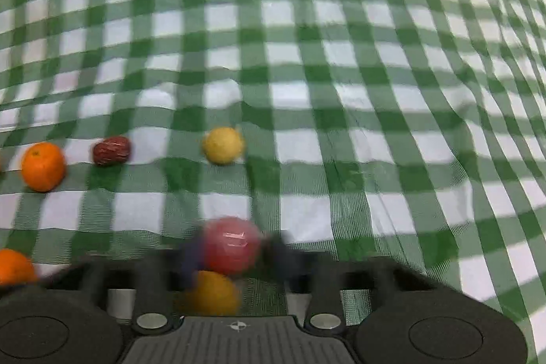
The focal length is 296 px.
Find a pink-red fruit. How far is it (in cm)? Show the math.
Location: (232, 245)
Edge pixels: (222, 274), (236, 217)
Apparent size = sqrt((236 - 222)^2 + (274 - 217)^2) = 59 px
Actual size: about 2.9 cm
Distance = focal length * actual size / apparent size = 296 * 2.9 / 59 = 14.5 cm
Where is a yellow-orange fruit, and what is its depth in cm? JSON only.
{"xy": [212, 292], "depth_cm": 12.7}
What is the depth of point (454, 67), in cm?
24.9
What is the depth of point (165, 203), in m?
0.176
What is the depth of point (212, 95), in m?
0.246
